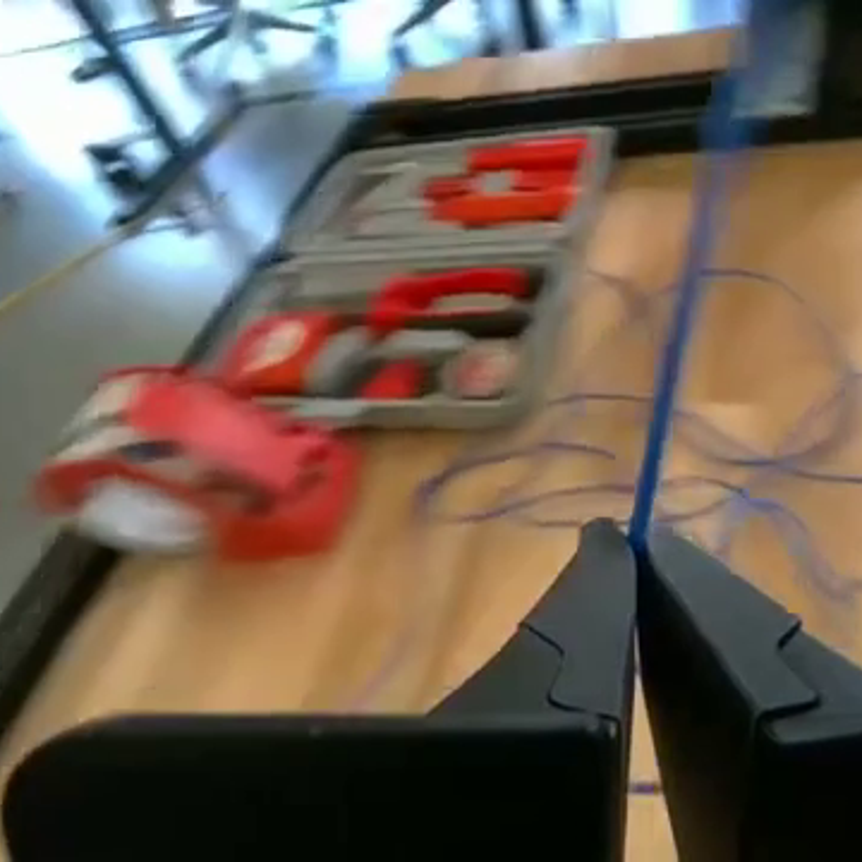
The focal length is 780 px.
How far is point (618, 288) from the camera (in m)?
0.45
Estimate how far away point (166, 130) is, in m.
2.85
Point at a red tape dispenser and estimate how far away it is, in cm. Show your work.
Pixel: (185, 470)
Opposite edges: (72, 426), (333, 535)
Size in pixels = sqrt((333 - 72)^2 + (535 - 426)^2) = 283 px
Physical size: about 12.5 cm
Depth = focal length * physical size / size in pixels = 780 * 12.5 / 283 = 34.5 cm
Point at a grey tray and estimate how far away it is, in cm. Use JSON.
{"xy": [317, 235], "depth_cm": 53.2}
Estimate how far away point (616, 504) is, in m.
0.35
